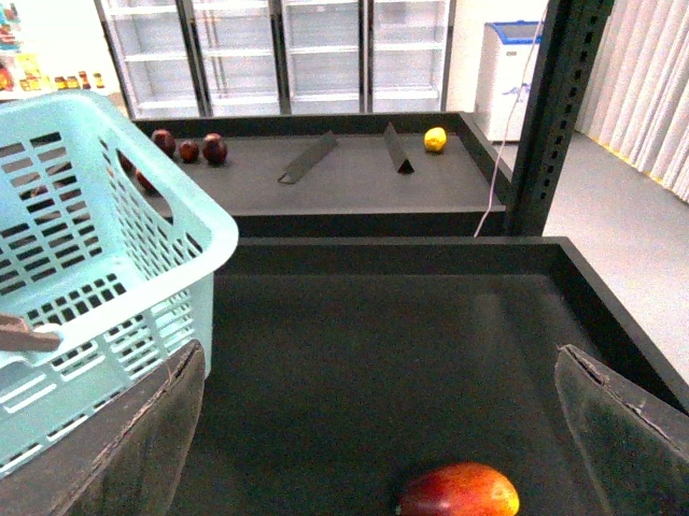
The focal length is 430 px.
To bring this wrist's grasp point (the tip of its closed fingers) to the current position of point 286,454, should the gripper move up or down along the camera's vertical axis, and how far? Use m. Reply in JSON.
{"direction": "down", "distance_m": 0.203}

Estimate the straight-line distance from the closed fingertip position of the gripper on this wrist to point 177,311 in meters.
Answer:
0.264

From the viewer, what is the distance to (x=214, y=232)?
28.8 cm

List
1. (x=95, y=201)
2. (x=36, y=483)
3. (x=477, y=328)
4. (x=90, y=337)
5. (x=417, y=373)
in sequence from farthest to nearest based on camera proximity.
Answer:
1. (x=477, y=328)
2. (x=417, y=373)
3. (x=95, y=201)
4. (x=90, y=337)
5. (x=36, y=483)

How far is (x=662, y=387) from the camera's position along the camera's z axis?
0.516m

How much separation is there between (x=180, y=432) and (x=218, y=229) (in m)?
0.218

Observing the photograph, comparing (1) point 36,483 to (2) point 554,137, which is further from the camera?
(2) point 554,137

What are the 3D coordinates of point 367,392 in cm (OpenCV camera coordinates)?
(3.1, 17.5, 57.8)

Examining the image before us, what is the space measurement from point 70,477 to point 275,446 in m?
0.492

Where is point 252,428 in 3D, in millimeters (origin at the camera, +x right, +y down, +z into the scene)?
(-115, 206, 533)

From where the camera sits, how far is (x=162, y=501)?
82mm

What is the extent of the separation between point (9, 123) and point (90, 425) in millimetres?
435

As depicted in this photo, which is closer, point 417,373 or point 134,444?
point 134,444

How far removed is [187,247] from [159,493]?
28.6 cm

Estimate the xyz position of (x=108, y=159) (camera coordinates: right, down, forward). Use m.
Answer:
(-0.228, -0.100, 0.409)

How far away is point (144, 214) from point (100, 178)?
11.2 cm

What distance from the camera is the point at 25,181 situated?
41.3cm

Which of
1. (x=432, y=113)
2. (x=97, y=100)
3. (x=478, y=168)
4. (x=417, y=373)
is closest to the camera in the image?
(x=97, y=100)

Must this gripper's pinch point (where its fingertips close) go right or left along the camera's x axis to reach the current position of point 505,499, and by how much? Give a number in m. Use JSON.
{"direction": "right", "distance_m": 0.150}

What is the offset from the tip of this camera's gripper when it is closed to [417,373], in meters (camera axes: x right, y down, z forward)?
(0.094, 0.134, 0.505)

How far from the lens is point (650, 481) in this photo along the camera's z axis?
73mm

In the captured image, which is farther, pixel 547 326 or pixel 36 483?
pixel 547 326

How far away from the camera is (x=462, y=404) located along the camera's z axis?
560 mm

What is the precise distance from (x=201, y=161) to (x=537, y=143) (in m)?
0.937

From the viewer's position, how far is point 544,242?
763 millimetres

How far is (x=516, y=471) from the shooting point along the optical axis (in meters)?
0.474

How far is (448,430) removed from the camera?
0.525 meters
